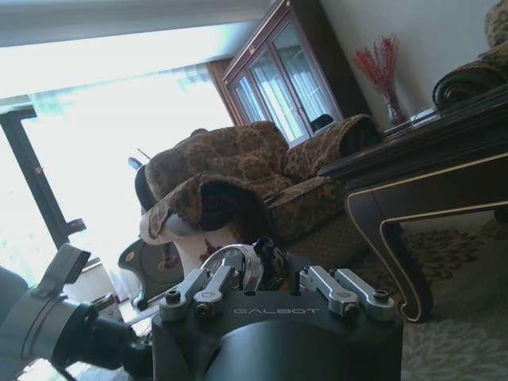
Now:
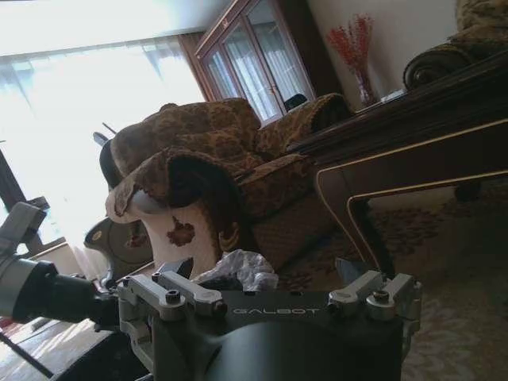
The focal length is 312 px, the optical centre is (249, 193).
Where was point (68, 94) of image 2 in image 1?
[105, 122]
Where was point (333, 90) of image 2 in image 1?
[360, 111]
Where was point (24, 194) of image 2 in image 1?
[65, 219]
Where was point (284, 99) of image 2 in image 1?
[310, 120]
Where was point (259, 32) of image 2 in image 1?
[285, 56]
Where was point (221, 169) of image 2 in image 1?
[252, 193]
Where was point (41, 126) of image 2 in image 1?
[81, 152]
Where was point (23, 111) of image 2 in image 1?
[65, 139]
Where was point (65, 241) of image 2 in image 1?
[100, 261]
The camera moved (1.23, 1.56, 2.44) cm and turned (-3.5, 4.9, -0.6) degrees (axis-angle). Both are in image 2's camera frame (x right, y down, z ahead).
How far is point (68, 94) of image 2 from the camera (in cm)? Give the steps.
Same point in image 1: (105, 122)
Lens distortion: small
Corrected for the turn = (105, 122) rotated by (3.5, -4.9, 0.6) degrees = (69, 96)
Shift in y = 96 − 94 = 2 px, too small to triangulate
Depth ≈ 340.5 cm
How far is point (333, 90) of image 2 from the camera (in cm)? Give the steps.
Same point in image 1: (360, 111)
Lens distortion: small
Corrected for the turn = (360, 111) rotated by (3.5, -4.9, 0.6) degrees = (333, 94)
Shift in y = 94 − 90 = 4 px, too small to triangulate
Depth ≈ 299.0 cm
